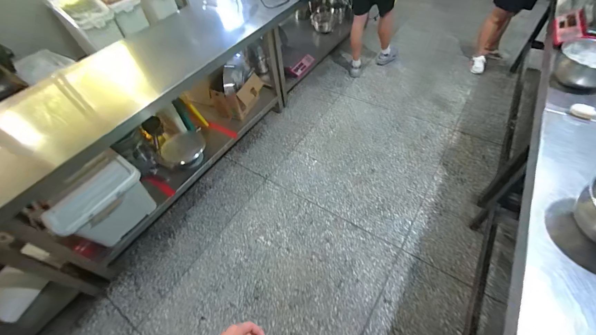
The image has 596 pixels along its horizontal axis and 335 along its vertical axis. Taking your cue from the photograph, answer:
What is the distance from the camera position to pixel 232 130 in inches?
78.21

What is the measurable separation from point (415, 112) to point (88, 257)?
235.7cm

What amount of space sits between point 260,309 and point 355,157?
114.6 centimetres

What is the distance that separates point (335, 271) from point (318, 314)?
229 millimetres

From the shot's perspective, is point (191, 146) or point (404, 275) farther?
point (191, 146)

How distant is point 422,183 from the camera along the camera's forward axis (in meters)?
1.72

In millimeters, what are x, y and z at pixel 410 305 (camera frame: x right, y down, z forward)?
(563, 690, 1327)

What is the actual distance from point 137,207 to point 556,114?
6.274 ft

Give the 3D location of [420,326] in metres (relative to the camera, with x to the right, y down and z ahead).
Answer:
(0.588, 0.768, 1.276)

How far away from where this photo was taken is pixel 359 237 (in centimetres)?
154.7

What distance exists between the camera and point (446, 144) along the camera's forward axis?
1.88 meters

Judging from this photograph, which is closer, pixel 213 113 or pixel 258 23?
pixel 258 23

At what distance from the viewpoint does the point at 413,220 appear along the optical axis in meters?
1.58

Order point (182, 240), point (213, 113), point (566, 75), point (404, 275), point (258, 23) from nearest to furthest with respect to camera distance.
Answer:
point (566, 75), point (404, 275), point (182, 240), point (258, 23), point (213, 113)

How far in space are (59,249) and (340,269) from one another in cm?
143.7

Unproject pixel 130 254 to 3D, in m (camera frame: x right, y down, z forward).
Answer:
(-0.974, 0.505, 1.539)

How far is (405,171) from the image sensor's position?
1.79 metres

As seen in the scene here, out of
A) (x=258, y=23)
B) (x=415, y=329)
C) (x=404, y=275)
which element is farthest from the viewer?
(x=258, y=23)

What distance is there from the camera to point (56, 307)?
1.29m

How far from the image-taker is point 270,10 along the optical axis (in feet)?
6.13

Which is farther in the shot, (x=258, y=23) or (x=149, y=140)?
(x=258, y=23)

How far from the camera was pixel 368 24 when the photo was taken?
7.516 ft

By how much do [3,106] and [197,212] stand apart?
44.74 inches
